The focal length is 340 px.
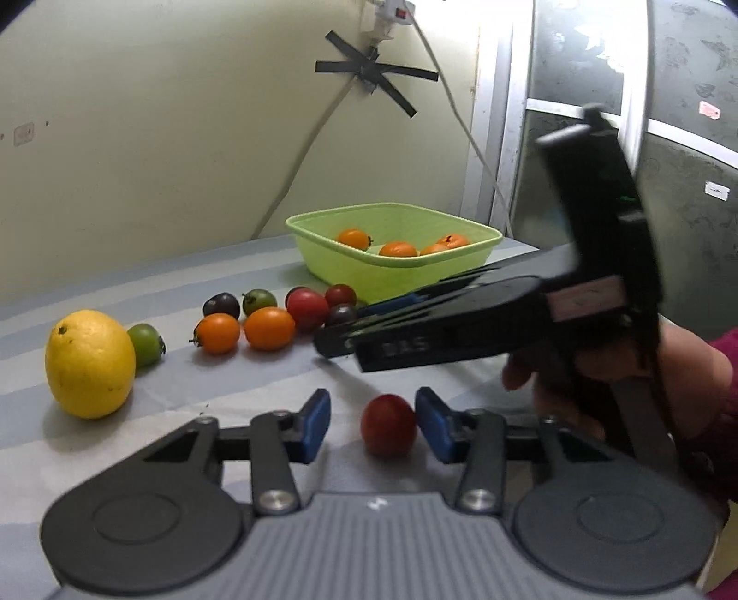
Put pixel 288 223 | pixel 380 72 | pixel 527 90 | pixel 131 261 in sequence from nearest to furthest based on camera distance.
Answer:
1. pixel 288 223
2. pixel 131 261
3. pixel 380 72
4. pixel 527 90

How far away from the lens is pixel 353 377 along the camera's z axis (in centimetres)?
21.6

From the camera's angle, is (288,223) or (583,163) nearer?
(583,163)

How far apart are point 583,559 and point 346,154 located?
0.555m

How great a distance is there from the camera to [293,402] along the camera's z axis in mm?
194

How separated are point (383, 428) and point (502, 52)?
718 mm

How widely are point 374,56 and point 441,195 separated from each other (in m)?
0.310

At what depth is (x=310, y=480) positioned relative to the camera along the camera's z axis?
0.150m

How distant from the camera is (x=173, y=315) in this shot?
0.268m

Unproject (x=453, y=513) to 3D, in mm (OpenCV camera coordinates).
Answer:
(14, 35, 53)

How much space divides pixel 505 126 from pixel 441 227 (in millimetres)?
389

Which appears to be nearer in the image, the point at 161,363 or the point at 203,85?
the point at 161,363

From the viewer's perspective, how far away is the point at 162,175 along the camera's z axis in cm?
35.8

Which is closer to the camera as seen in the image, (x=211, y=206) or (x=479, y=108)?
(x=211, y=206)

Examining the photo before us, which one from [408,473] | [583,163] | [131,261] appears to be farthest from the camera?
[131,261]

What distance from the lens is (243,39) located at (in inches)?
12.64

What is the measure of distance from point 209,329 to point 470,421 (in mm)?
178

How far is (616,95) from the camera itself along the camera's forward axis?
38.3 cm

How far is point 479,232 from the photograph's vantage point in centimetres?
35.9

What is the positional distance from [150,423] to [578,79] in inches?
29.40

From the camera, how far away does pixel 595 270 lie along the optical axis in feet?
0.328

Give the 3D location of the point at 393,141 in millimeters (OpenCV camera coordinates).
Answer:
(29, -297, 536)

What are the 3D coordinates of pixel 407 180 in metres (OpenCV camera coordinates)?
(0.056, -0.245, 0.593)
